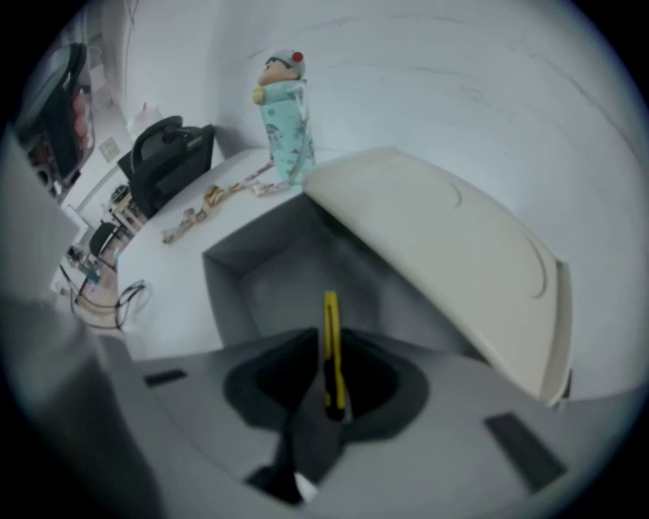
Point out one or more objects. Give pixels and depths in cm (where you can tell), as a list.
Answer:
- open box [253, 279]: 15.3 cm
- small yellow stick [328, 319]

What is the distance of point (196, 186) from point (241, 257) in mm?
459

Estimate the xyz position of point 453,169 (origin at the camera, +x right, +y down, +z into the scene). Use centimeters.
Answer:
(27.8, -18.9, 25.4)

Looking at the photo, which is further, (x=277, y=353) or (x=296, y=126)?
(x=296, y=126)

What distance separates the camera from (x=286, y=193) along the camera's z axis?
0.261 metres

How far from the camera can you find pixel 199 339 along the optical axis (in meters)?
0.120

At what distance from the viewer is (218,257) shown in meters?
0.128

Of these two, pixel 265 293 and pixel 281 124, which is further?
pixel 281 124

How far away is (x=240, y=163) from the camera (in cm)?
41.2

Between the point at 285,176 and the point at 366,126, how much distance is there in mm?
234

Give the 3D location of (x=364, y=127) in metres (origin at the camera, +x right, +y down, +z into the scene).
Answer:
(0.087, -0.303, 0.295)

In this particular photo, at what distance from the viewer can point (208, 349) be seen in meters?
0.114

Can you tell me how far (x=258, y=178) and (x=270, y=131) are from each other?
0.491 ft

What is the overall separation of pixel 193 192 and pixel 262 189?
300mm

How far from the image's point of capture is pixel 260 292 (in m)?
0.144

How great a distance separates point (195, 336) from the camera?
12.2 cm

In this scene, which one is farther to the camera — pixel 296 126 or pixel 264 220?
pixel 296 126

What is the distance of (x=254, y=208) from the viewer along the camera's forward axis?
0.243 metres
